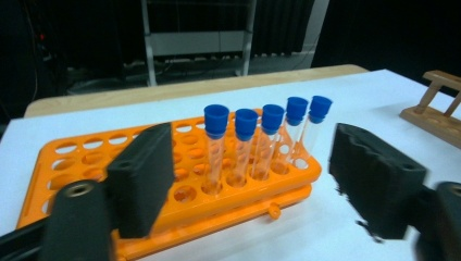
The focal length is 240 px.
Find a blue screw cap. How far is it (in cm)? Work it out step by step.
Pixel: (273, 111)
Endpoints: (269, 134), (274, 104)
Apparent span = sqrt((274 - 269)^2 + (134 - 104)^2) = 30 px
True span ≈ 2.3 cm
Depth = focal length * true span / apparent span = 240 * 2.3 / 30 = 18.4 cm
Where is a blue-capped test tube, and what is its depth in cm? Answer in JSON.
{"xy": [216, 111], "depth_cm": 15.8}
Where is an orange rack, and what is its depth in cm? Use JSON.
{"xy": [197, 213], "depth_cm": 18.3}
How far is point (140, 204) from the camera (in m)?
0.069
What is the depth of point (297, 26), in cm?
245.6
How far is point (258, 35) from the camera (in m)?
2.333
